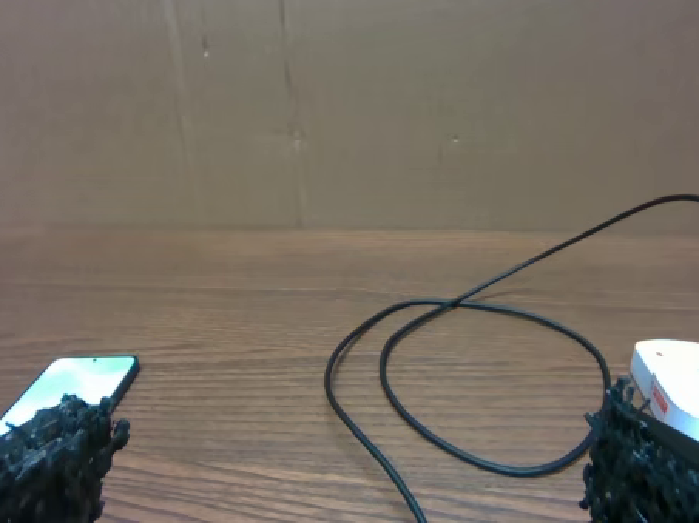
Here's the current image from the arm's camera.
Along the gripper's pointing direction, would the phone located at (91,378) lie beyond a 30cm advance? Reply YES or NO.
Answer: NO
Relative to my gripper, is the phone located at (91,378) on the left or the right? Reply in plain English.
Answer: Left.
